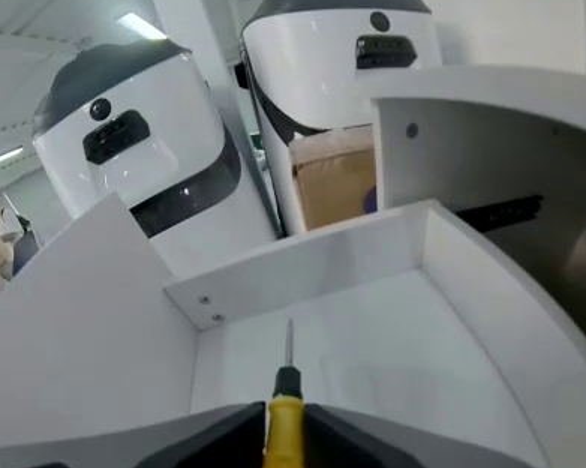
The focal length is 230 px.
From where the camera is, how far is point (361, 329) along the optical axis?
202mm

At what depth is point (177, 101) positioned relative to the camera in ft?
1.655

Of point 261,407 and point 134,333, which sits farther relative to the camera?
point 134,333

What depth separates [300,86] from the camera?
517 millimetres

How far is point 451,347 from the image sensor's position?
16.2 centimetres

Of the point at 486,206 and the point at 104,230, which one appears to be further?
the point at 486,206

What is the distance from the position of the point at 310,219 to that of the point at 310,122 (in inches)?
12.26

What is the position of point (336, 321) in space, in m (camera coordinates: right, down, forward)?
(0.046, 0.089, 0.217)

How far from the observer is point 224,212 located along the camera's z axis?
629 millimetres

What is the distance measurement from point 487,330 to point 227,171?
0.642 metres

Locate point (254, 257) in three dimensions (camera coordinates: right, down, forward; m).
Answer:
(-0.037, 0.021, 0.214)

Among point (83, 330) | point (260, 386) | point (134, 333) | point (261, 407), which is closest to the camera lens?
point (261, 407)

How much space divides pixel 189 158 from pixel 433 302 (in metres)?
0.592

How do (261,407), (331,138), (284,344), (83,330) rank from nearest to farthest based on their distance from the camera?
(261,407) < (83,330) < (284,344) < (331,138)

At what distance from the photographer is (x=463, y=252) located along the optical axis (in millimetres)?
173

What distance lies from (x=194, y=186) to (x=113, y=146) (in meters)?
0.227

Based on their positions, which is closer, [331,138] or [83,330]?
[83,330]

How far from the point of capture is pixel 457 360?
15.0 centimetres

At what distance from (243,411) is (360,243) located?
18.7 cm

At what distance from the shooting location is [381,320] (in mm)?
205

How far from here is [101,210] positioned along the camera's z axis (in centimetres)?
16.0

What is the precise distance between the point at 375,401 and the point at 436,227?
0.173m

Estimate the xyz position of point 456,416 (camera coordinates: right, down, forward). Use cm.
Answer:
(12.9, 12.9, 11.3)
